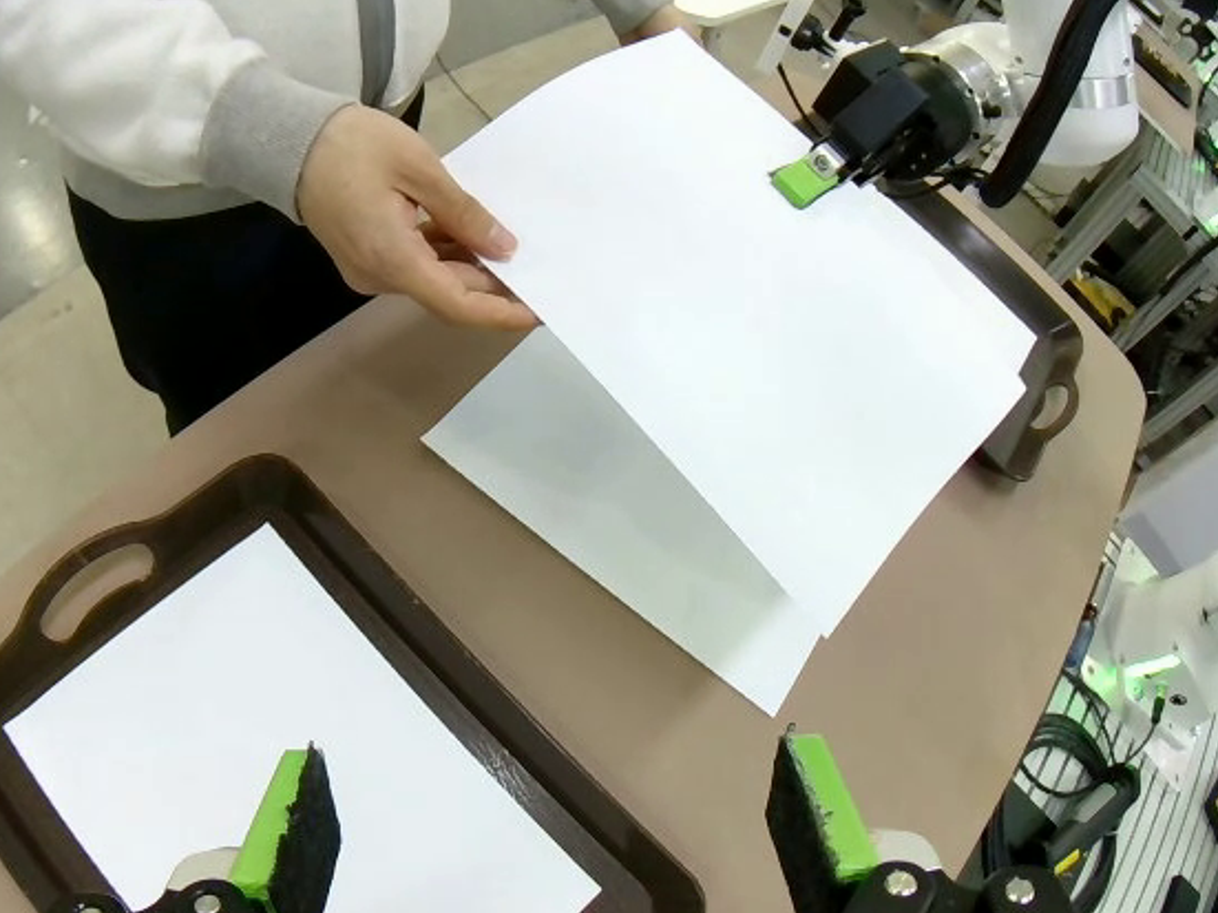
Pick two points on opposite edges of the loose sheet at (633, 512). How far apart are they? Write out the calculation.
Physical span: about 29.6 cm
Endpoints: (478, 383), (806, 656)
Span in the image = sqrt((806 - 478)^2 + (656 - 383)^2) = 427 px
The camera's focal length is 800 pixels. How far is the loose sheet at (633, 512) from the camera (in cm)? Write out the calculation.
Distance = focal length * physical span / span in the image = 800 * 29.6 / 427 = 55.5 cm
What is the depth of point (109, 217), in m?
0.559
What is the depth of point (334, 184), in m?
0.350
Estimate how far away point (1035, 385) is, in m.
0.681
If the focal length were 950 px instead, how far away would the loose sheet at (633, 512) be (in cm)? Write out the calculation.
Distance = focal length * physical span / span in the image = 950 * 29.6 / 427 = 65.9 cm
